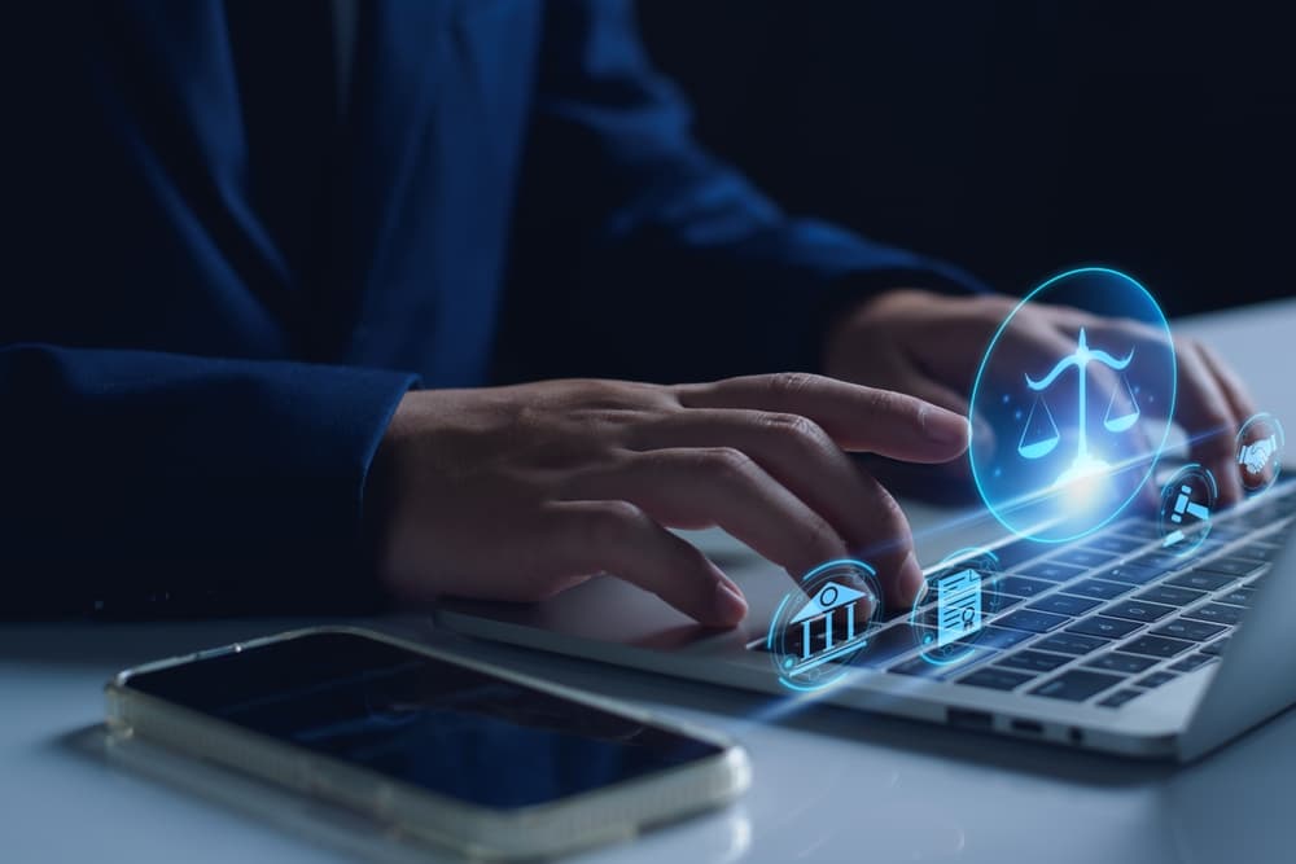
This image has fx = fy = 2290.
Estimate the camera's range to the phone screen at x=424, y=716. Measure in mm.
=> About 551 mm.
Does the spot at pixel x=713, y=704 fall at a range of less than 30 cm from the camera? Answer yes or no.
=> no
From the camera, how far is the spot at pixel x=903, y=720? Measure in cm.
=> It's about 58.6 cm away.
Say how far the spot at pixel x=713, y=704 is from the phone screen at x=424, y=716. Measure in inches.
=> It comes to 3.5 in.
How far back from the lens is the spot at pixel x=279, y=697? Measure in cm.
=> Looks like 56.6 cm.
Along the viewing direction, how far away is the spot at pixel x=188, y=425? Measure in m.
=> 0.707 m, roughly.
